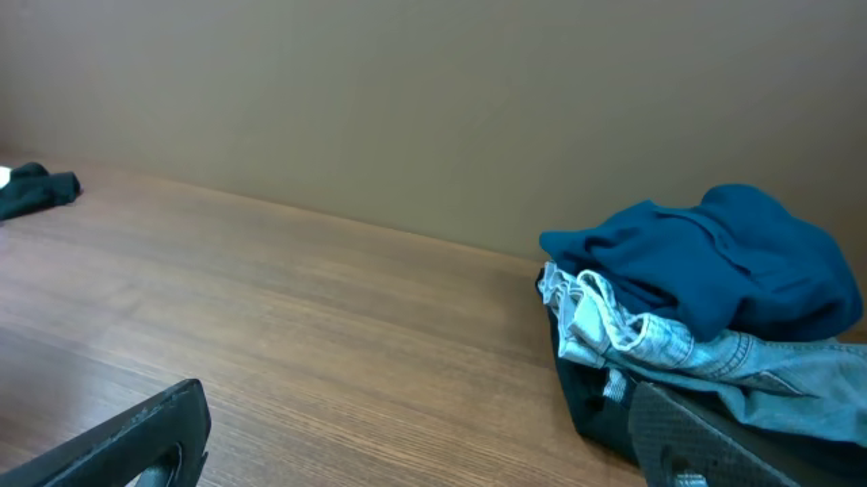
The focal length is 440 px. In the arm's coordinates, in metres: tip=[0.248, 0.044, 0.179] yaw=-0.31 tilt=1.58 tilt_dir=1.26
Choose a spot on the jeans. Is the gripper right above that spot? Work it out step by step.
Jeans: at (790, 386)
Where the gripper would land: below the image
Gap right in the image ~ 0.289 m
Gap up in the image ~ 0.186 m
Image right, in the arm's axes = (cos(yaw), sin(yaw)) = (cos(-0.31), sin(-0.31)) = (0.952, -0.305)
Image up, in the arm's axes = (-sin(yaw), cos(yaw)) = (0.305, 0.952)
Move = gap right * image right + gap up * image up = 0.289 * (0.952, -0.305) + 0.186 * (0.305, 0.952) = (0.332, 0.089) m
New position = tip + move = (0.248, 0.044) + (0.332, 0.089) = (0.580, 0.133) m
Distance to move = sqrt(0.332**2 + 0.089**2) = 0.344 m
Lined up (within 0.02 m)? 0.344 >= 0.02, so no
